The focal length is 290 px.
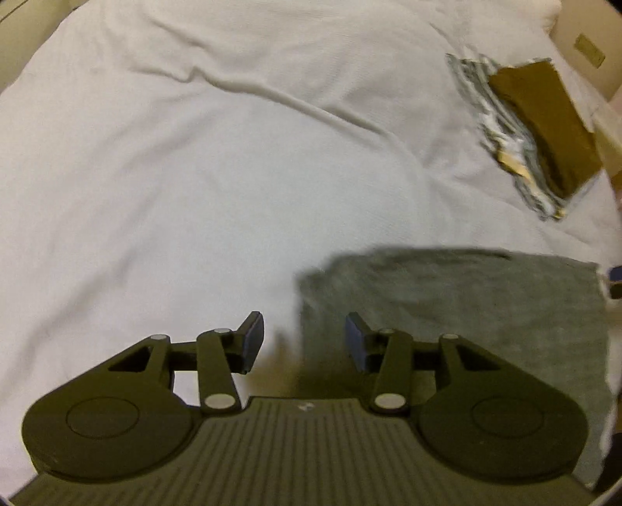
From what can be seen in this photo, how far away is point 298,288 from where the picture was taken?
194 mm

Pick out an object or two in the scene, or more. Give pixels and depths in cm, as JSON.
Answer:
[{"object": "grey checked garment", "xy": [446, 311], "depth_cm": 17.2}, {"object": "white bedsheet", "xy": [194, 155], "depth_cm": 23.2}]

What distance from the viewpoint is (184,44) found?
276 mm

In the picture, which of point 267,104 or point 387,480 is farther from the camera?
point 267,104

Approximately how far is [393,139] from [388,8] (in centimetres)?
25.5

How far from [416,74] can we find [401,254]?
23.7 cm

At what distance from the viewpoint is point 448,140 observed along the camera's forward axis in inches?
10.61

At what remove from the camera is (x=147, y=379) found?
6.3 centimetres

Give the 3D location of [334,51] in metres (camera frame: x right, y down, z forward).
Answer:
(0.031, -0.228, 0.277)

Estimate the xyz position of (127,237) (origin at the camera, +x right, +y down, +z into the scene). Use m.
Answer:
(-0.146, -0.009, 0.199)

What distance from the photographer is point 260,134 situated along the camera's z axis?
0.803 ft

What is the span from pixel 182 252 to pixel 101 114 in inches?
8.82

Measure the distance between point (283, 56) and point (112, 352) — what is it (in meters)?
0.335

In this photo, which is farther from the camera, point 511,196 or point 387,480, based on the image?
point 511,196

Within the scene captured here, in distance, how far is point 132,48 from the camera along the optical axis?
0.913 ft

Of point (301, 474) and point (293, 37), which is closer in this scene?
point (301, 474)

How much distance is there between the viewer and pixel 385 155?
24.6 cm

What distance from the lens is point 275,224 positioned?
0.695ft
